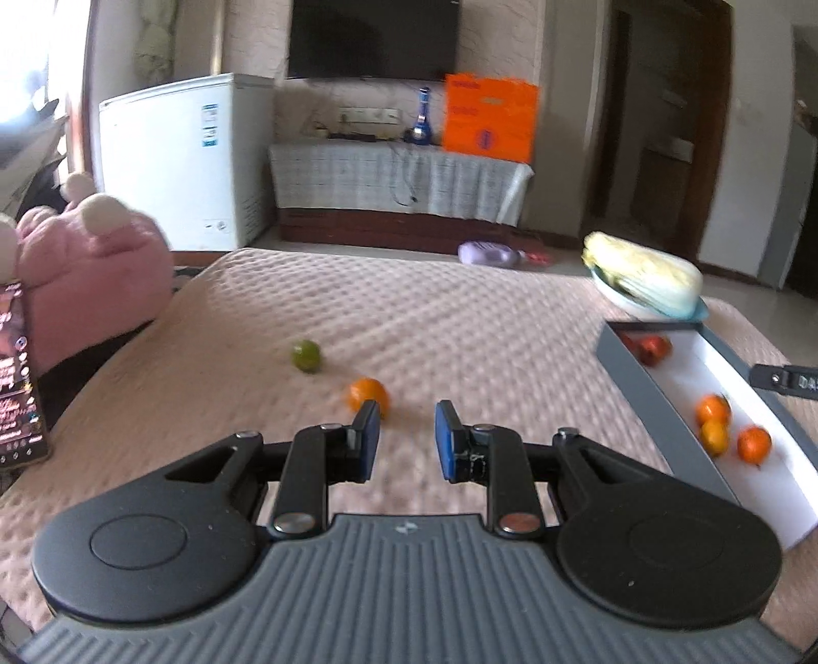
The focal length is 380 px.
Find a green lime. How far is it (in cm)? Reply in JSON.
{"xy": [305, 351], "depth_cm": 32.3}
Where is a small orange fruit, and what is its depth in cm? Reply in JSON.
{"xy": [364, 388], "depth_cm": 28.3}
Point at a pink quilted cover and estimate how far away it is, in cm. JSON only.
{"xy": [504, 344], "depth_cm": 39.2}
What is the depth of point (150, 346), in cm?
32.9
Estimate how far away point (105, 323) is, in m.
0.272
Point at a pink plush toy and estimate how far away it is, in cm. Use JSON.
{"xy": [95, 266], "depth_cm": 27.2}
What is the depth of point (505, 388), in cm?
33.2
